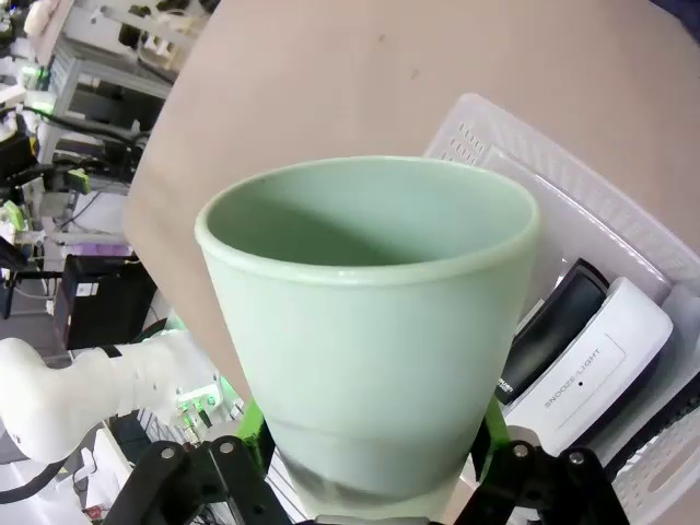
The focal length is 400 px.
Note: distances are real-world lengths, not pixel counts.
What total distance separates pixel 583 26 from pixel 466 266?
33.9 cm

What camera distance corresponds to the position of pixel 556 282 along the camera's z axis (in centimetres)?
28.2

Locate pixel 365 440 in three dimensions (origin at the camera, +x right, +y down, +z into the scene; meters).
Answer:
(0.003, 0.038, 0.083)

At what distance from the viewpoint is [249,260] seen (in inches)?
2.60

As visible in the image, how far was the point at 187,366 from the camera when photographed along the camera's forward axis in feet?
2.037

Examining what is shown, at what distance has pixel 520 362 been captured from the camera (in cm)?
25.2

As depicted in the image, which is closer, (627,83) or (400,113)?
(627,83)

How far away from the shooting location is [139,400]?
0.548m

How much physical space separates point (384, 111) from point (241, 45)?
0.829 ft

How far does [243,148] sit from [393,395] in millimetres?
434

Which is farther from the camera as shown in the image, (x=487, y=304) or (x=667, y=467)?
(x=667, y=467)

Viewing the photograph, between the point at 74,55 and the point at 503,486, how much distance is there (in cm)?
206.9

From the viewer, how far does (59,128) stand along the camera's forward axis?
1.328 m

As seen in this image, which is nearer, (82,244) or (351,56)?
(351,56)

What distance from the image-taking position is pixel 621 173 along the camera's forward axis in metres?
0.251

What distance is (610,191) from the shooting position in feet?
0.650

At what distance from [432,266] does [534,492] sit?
73 mm

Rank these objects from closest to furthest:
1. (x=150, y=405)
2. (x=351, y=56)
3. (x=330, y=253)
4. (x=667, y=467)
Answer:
(x=330, y=253) < (x=667, y=467) < (x=351, y=56) < (x=150, y=405)

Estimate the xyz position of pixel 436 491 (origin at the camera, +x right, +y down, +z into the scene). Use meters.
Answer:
(0.027, 0.068, 0.108)

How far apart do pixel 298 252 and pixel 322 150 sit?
0.956ft

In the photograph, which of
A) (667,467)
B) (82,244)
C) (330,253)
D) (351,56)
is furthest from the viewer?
(82,244)

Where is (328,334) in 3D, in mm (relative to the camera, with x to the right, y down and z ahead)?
(-4, 11, 66)

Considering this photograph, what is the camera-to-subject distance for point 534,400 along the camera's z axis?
0.223 meters
